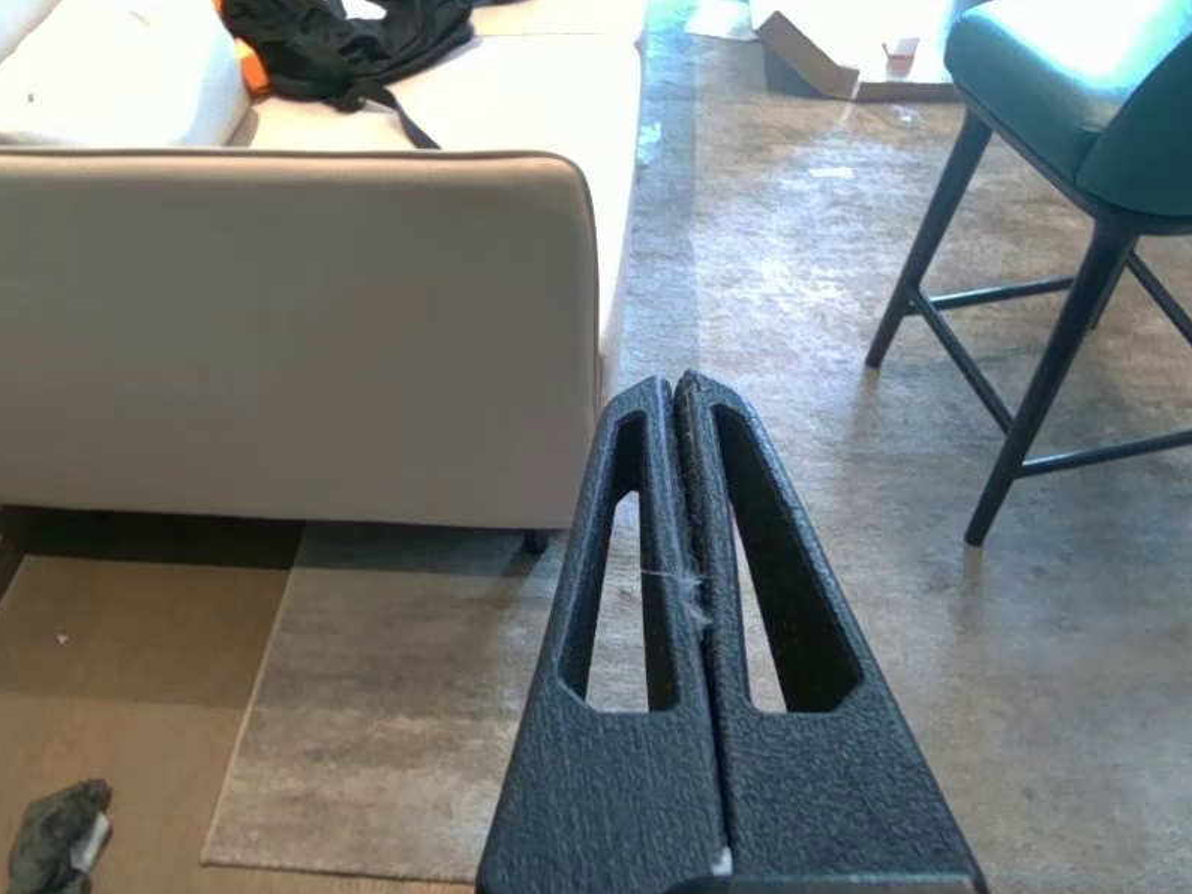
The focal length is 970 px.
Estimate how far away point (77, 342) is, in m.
1.014
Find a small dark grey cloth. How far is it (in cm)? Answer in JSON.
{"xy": [56, 861], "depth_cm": 108.0}
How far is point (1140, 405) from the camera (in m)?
1.522
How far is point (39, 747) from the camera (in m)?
1.197
